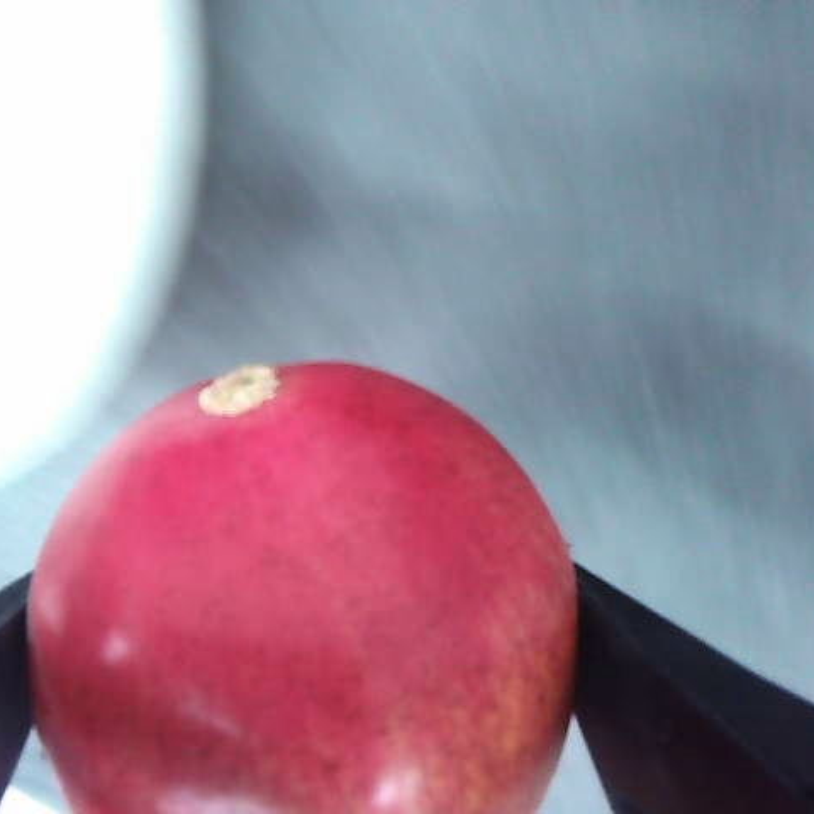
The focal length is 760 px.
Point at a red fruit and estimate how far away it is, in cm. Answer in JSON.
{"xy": [302, 594], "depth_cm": 7.8}
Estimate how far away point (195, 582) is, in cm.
7.9
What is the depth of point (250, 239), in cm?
17.3
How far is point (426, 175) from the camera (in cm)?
16.2
